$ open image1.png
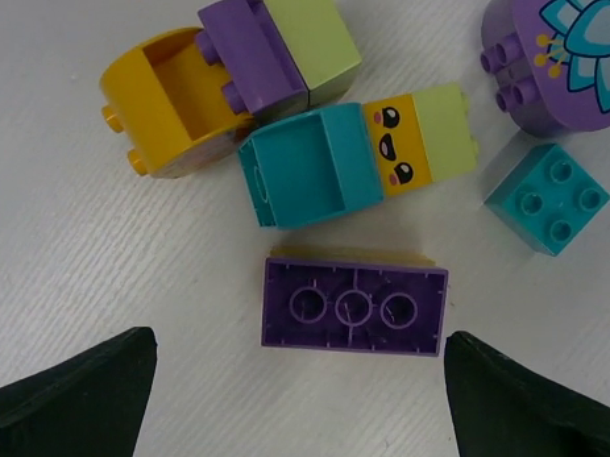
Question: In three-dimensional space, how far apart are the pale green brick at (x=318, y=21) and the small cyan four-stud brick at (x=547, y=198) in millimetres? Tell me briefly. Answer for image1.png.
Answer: Just about 108 millimetres.

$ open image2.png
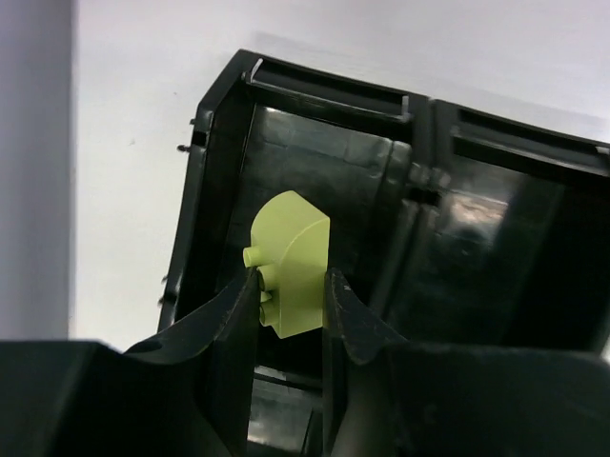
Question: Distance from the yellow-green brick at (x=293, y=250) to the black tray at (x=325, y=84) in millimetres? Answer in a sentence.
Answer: It's about 133 millimetres.

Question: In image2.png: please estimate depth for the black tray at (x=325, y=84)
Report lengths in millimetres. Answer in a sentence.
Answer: I'd estimate 223 millimetres.

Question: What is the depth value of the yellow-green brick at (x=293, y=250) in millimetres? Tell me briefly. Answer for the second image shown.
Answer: Depth: 133 millimetres.

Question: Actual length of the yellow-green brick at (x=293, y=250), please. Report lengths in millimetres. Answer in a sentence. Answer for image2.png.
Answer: I make the yellow-green brick at (x=293, y=250) about 59 millimetres.

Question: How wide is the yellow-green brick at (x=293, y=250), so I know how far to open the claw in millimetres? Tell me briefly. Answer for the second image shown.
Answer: Approximately 34 millimetres.

